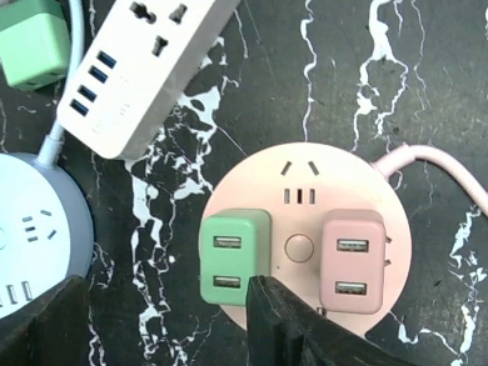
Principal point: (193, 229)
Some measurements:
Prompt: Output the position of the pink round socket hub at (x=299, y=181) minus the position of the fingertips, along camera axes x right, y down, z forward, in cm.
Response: (6.1, -4.1, 9.9)

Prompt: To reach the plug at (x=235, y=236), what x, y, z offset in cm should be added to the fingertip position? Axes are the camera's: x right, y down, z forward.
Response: (2.6, -1.4, 6.6)

